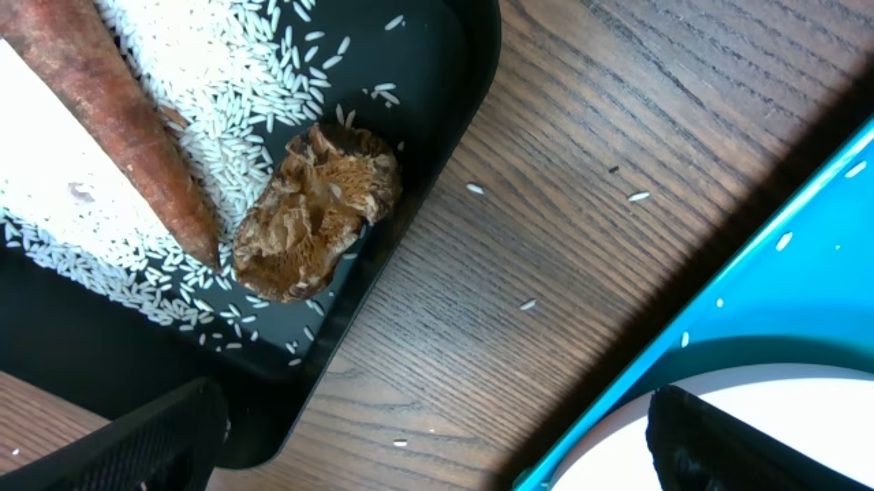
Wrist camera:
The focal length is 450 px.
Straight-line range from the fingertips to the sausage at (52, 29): 6 in.
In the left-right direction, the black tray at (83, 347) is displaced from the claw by 5 in left.
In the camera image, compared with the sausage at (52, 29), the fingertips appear lower.
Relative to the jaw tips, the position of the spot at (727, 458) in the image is lower.
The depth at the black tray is 7 in.
